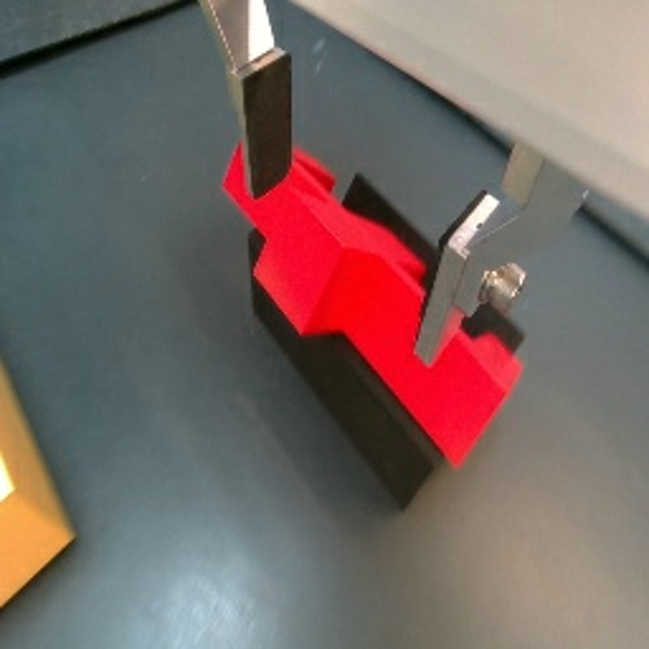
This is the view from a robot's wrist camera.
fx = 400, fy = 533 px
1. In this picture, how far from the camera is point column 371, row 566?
18.2 cm
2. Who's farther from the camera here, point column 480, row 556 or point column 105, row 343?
point column 105, row 343
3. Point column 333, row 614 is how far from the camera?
17.3 cm
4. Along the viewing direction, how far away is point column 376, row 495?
19.7 cm
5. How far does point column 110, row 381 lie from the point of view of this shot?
21.3 cm
